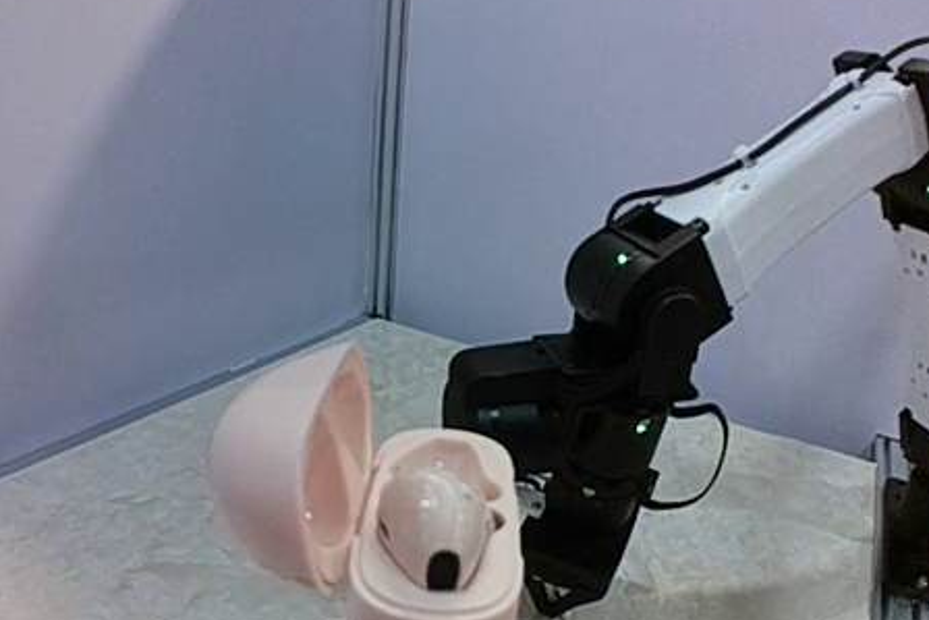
<question>I'm curious how wide the earbud @ (436, 523) is. I need it in cm.</question>
<answer>Measured across, the earbud @ (436, 523) comes to 1.4 centimeters.</answer>
<question>Depth estimate for the pale pink charging case @ (297, 475), please. I need it in cm.</question>
<answer>From the lens, the pale pink charging case @ (297, 475) is about 7.3 centimeters away.</answer>
<question>What's the depth to the earbud @ (436, 523), in cm?</question>
<answer>By my estimate, the earbud @ (436, 523) is 7.6 centimeters from the camera.</answer>
